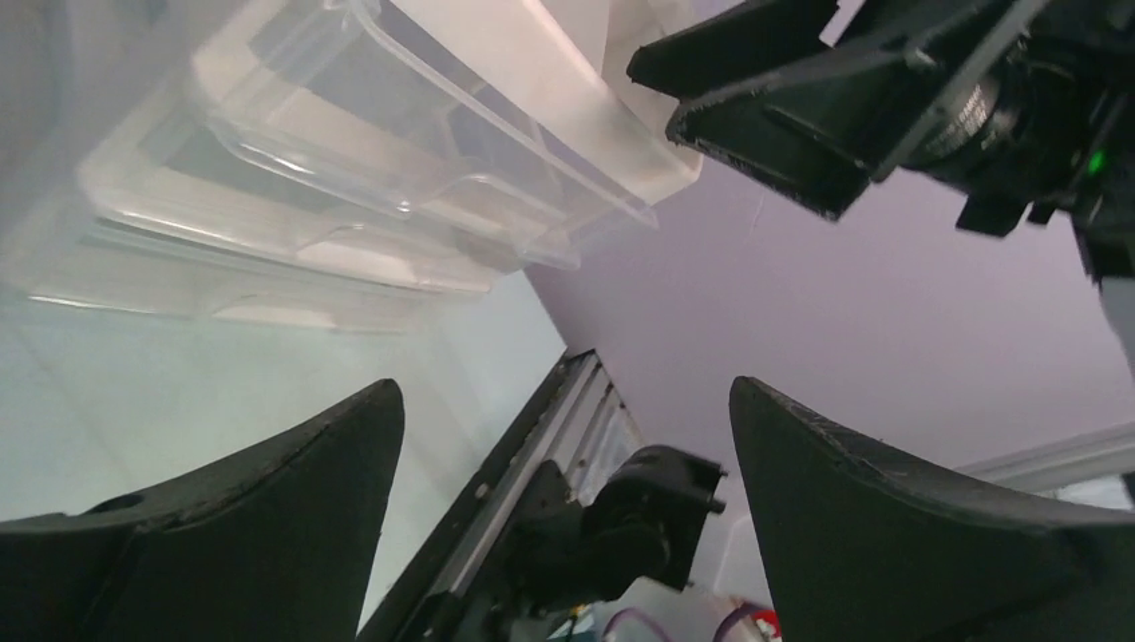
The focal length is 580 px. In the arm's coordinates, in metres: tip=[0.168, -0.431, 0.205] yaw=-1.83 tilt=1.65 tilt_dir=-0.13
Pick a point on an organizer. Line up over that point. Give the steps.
Organizer: at (478, 170)
Where the gripper would land: (137, 577)
Offset right in the picture ≈ -0.019 m, after correcting for the viewing angle (in raw pixels, the point is right of the landing spot)
Offset up in the picture ≈ 0.123 m
Picture right, in the arm's axes = (cos(yaw), sin(yaw)) = (cos(-1.83), sin(-1.83)) = (-0.256, -0.967)
Picture up, in the arm's axes = (-sin(yaw), cos(yaw)) = (0.967, -0.256)
Move = offset right × picture right + offset up × picture up = -0.019 × (-0.256, -0.967) + 0.123 × (0.967, -0.256) = (0.124, -0.013) m
Goal = tip + move = (0.168, -0.431) + (0.124, -0.013) = (0.292, -0.444) m
Distance to move = √(0.124² + (-0.013)²) = 0.125 m
Lined up before moving (within 0.02 m)? 0.125 ≥ 0.02, so no
